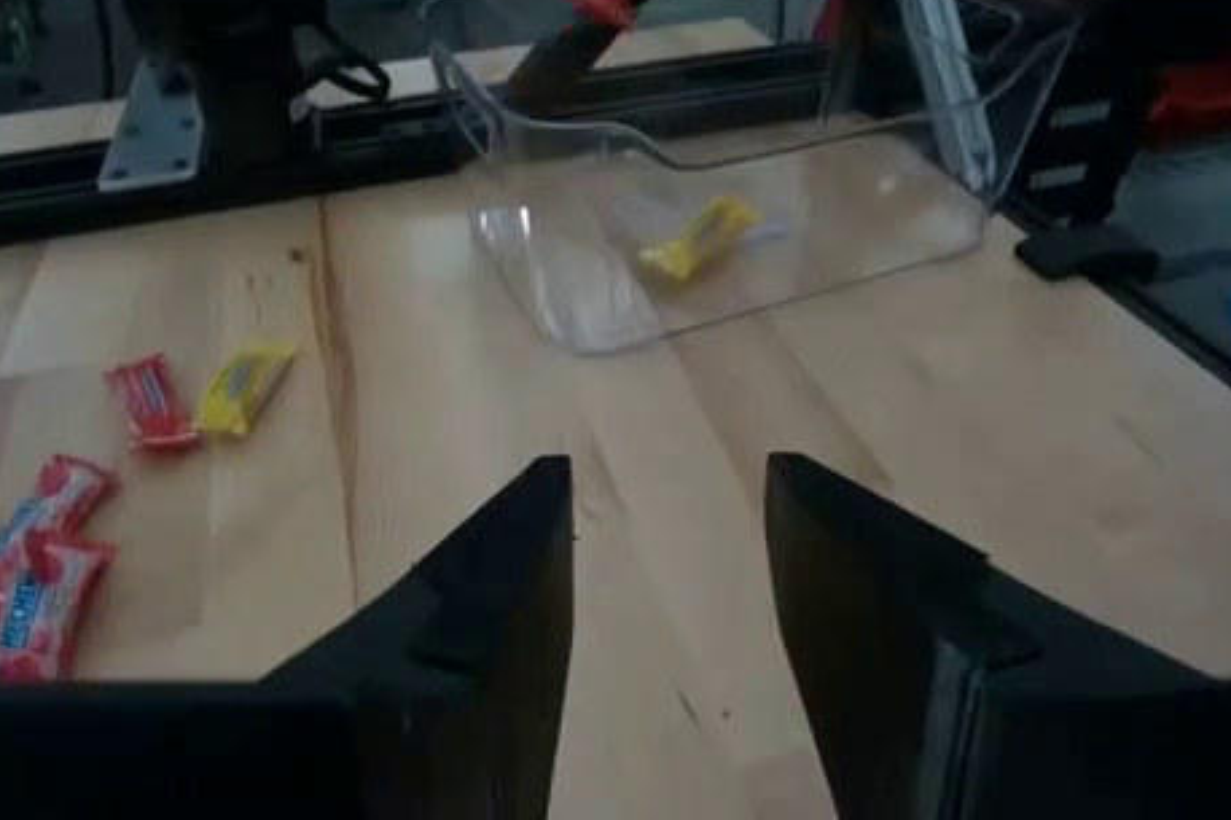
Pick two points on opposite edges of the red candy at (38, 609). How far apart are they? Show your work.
Actual span ~ 2.2 cm
Opposite edges: (7, 597), (77, 625)
Apparent span = sqrt((77 - 7)**2 + (625 - 597)**2) = 75 px
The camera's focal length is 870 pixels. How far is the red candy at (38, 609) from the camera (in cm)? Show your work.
Depth = focal length * actual span / apparent span = 870 * 2.2 / 75 = 25.5 cm
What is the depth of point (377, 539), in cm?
28.9
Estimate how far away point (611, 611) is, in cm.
26.4
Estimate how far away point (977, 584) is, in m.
0.070
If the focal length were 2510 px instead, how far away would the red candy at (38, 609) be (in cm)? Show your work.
Depth = focal length * actual span / apparent span = 2510 * 2.2 / 75 = 73.6 cm
